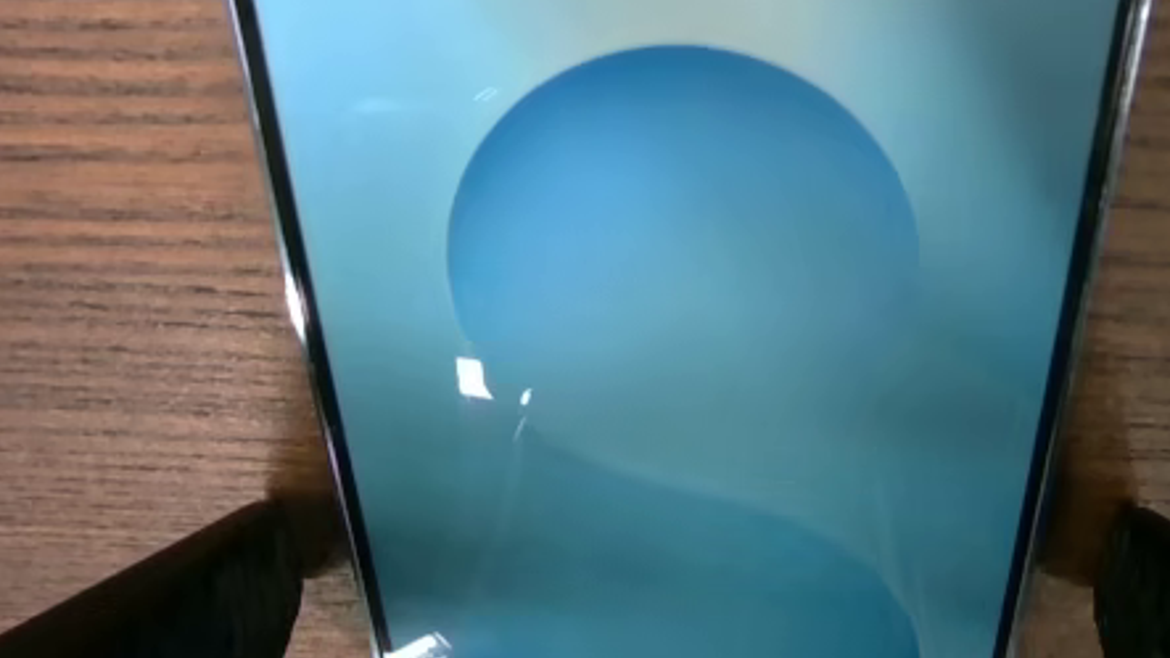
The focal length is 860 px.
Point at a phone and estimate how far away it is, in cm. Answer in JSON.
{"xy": [688, 25], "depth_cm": 7.0}
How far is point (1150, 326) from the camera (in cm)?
8.6
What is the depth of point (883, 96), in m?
0.073
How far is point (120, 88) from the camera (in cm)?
7.8
